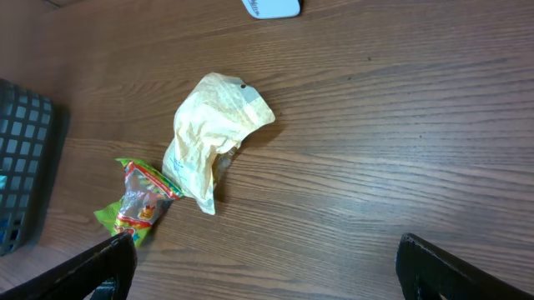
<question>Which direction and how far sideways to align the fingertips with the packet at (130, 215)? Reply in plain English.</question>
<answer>That's 206mm left.</answer>
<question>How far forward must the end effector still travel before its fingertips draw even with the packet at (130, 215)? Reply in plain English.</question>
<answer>258mm.</answer>
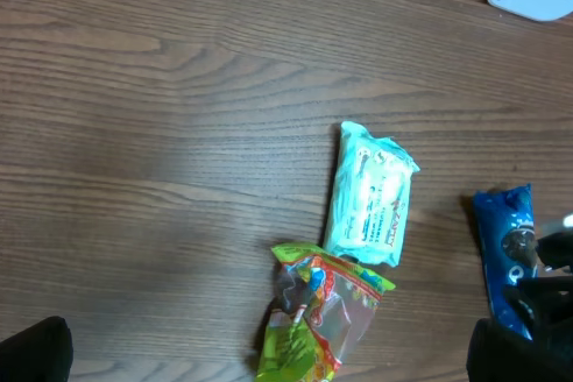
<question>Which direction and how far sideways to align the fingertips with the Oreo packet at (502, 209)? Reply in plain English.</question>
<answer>That's 232mm right.</answer>
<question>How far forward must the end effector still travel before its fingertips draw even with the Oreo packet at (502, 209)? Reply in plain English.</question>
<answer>257mm.</answer>
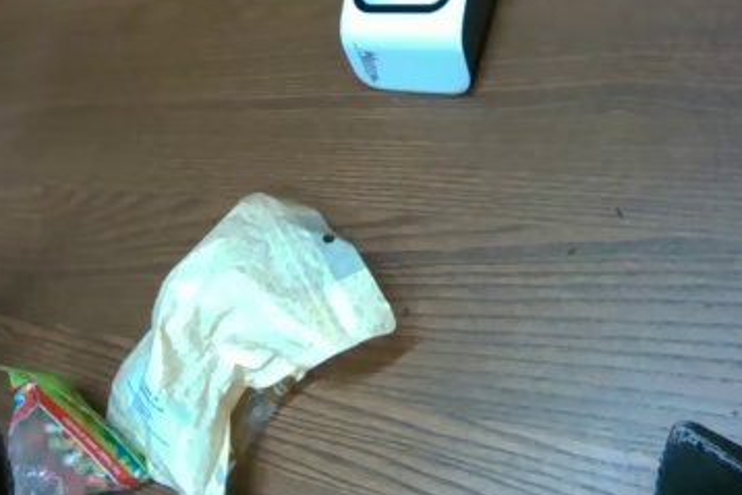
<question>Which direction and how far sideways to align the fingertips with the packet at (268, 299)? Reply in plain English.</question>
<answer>That's 38mm left.</answer>
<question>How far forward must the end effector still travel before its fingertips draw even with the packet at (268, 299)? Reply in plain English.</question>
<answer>268mm.</answer>
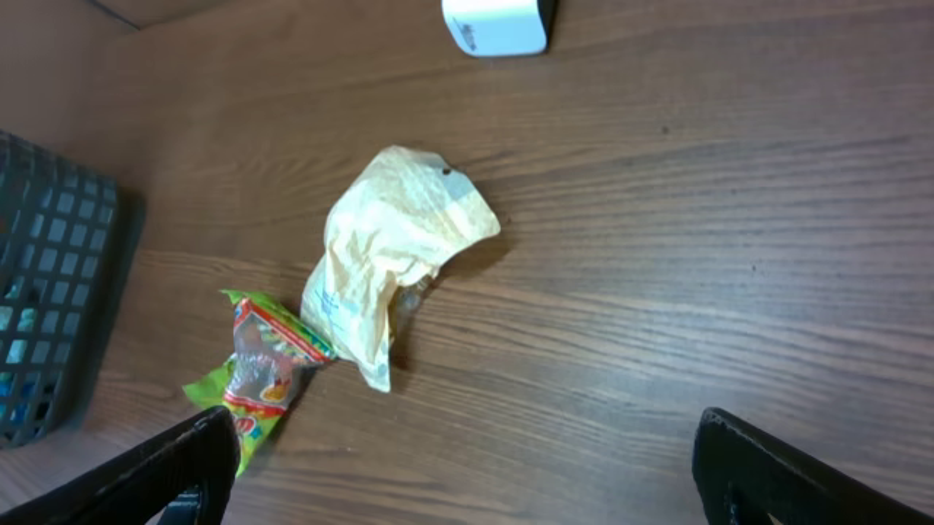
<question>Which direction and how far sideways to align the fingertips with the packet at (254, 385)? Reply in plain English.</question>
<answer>That's 185mm left.</answer>
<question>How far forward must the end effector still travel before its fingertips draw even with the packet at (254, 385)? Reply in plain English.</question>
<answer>258mm.</answer>
